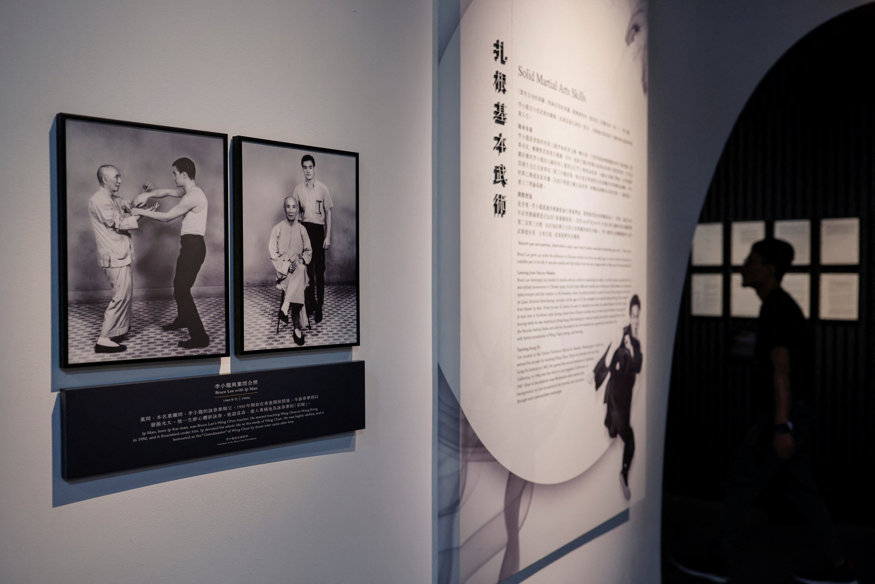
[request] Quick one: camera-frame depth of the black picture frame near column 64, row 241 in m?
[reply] The range from the camera to the black picture frame near column 64, row 241 is 1.44 meters.
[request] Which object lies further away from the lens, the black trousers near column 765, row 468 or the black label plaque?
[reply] Ranking the black trousers near column 765, row 468 and the black label plaque by depth, the farther comes out as the black trousers.
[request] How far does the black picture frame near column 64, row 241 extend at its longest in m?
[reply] Tip to tip, the black picture frame near column 64, row 241 measures about 0.48 meters.
